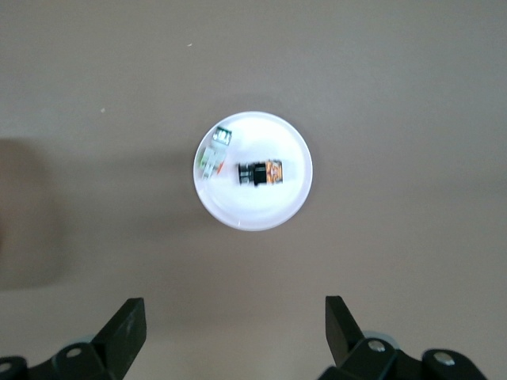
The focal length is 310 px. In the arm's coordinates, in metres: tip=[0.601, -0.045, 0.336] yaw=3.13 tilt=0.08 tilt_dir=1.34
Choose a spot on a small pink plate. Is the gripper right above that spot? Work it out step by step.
Small pink plate: at (253, 212)
Spot straight below the gripper: (250, 187)
Gap right in the image ≈ 0.005 m
Gap up in the image ≈ -0.042 m
Image right, in the arm's axes = (cos(yaw), sin(yaw)) = (cos(3.13), sin(3.13)) = (-1.000, 0.012)
Image up, in the arm's axes = (-sin(yaw), cos(yaw)) = (-0.012, -1.000)
Move = gap right · image right + gap up · image up = 0.005 · (-1.000, 0.012) + (-0.042) · (-0.012, -1.000) = (-0.004, 0.042) m
New position = tip + move = (0.601, -0.045) + (-0.004, 0.042) = (0.597, -0.003) m
Length of the move = √((-0.004)² + 0.042²) = 0.042 m
Lined up (within 0.02 m)? 0.042 ≥ 0.02, so no
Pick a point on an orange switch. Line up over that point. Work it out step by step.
Orange switch: at (261, 172)
Spot straight below the gripper: (250, 187)
Gap right in the image ≈ 0.019 m
Gap up in the image ≈ 0.027 m
Image right, in the arm's axes = (cos(yaw), sin(yaw)) = (cos(3.13), sin(3.13)) = (-1.000, 0.012)
Image up, in the arm's axes = (-sin(yaw), cos(yaw)) = (-0.012, -1.000)
Move = gap right · image right + gap up · image up = 0.019 · (-1.000, 0.012) + 0.027 · (-0.012, -1.000) = (-0.019, -0.027) m
New position = tip + move = (0.601, -0.045) + (-0.019, -0.027) = (0.582, -0.072) m
Length of the move = √((-0.019)² + (-0.027)²) = 0.033 m
Lined up before moving (within 0.02 m)? 0.033 ≥ 0.02, so no
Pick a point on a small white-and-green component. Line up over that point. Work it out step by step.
Small white-and-green component: at (212, 158)
Spot straight below the gripper: (250, 187)
Gap right in the image ≈ -0.054 m
Gap up in the image ≈ 0.050 m
Image right, in the arm's axes = (cos(yaw), sin(yaw)) = (cos(3.13), sin(3.13)) = (-1.000, 0.012)
Image up, in the arm's axes = (-sin(yaw), cos(yaw)) = (-0.012, -1.000)
Move = gap right · image right + gap up · image up = -0.054 · (-1.000, 0.012) + 0.050 · (-0.012, -1.000) = (0.053, -0.051) m
New position = tip + move = (0.601, -0.045) + (0.053, -0.051) = (0.654, -0.096) m
Length of the move = √(0.053² + (-0.051)²) = 0.074 m
Lined up before moving (within 0.02 m)? 0.074 ≥ 0.02, so no
